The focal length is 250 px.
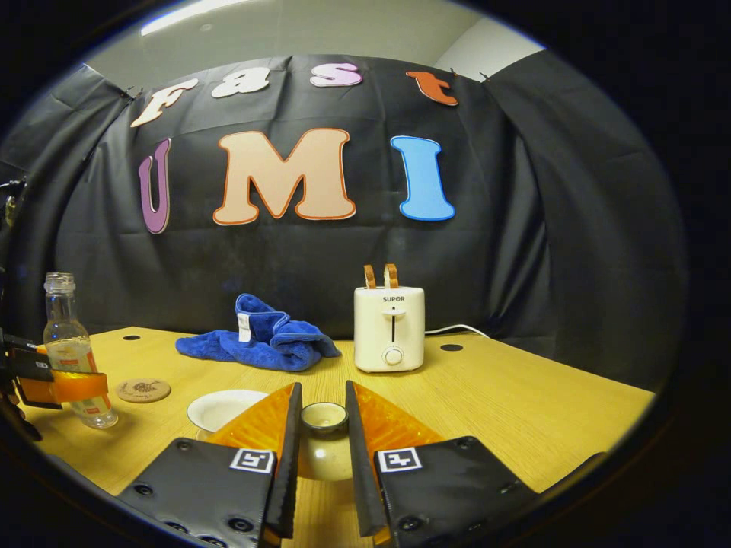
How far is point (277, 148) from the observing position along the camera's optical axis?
0.603 metres

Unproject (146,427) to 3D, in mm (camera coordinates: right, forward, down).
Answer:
(-240, 140, 204)

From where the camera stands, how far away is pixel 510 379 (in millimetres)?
341

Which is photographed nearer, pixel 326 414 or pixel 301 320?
pixel 326 414

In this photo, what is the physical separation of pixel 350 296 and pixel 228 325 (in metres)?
0.367

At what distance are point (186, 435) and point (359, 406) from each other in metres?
0.224

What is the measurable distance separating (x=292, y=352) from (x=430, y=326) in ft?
1.409

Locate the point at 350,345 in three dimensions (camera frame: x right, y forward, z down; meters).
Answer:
(-0.036, 0.636, 0.217)

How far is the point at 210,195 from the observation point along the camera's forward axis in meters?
0.565

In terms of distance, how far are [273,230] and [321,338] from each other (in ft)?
1.156

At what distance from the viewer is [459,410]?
267 millimetres

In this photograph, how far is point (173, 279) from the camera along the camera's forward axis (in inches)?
22.11

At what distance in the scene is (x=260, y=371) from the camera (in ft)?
1.330

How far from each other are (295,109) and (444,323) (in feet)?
2.942

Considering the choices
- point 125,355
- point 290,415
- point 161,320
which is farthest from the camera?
point 161,320

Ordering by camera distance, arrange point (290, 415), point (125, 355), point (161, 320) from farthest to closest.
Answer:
point (161, 320)
point (125, 355)
point (290, 415)

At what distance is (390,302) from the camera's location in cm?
41.8

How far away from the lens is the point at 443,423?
239 millimetres

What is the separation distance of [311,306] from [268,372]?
0.889 feet

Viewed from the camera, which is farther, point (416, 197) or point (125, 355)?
point (416, 197)

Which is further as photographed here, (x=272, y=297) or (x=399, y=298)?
(x=272, y=297)

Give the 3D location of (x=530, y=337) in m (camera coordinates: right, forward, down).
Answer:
(0.550, 0.651, 0.223)

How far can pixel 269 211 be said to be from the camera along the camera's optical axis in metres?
0.604
